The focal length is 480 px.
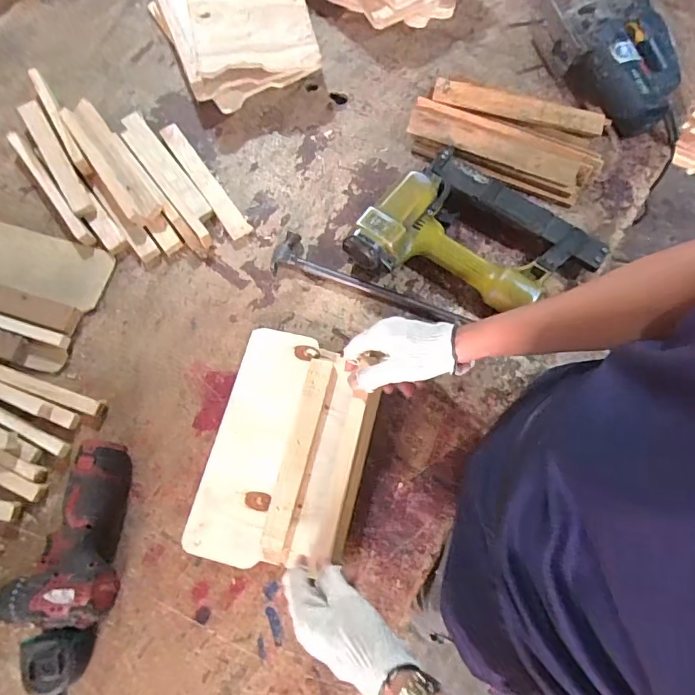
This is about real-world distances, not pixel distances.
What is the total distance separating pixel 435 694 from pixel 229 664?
0.246 metres

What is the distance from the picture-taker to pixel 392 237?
2.018ft

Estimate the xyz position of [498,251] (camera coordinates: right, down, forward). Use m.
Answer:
(0.213, -0.135, 0.684)

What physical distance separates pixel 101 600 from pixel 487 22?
0.980 metres

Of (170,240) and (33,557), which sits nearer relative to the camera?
(33,557)

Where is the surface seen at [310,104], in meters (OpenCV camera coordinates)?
(-0.060, -0.388, 0.775)

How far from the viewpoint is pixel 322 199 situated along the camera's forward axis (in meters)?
0.720

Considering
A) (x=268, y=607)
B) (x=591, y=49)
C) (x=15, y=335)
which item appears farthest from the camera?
(x=591, y=49)

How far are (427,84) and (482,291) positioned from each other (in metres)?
0.369

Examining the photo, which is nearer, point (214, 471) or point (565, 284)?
point (214, 471)

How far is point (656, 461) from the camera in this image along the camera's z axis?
26.0 cm

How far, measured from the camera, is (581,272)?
66.5cm

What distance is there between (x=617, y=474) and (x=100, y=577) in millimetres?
517

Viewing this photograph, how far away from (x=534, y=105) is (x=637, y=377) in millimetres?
530

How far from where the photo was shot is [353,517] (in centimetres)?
57.8

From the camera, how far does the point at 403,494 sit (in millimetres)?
586

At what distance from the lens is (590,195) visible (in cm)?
70.2

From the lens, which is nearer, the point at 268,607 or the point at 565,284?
the point at 268,607

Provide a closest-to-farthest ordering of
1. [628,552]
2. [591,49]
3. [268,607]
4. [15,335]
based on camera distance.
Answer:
[628,552] → [268,607] → [15,335] → [591,49]

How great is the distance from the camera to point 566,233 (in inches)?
25.36

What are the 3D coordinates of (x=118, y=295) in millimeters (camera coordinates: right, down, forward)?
(-314, -71, 667)

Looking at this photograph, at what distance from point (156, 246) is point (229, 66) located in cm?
28.5

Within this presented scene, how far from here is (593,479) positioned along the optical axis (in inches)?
11.82
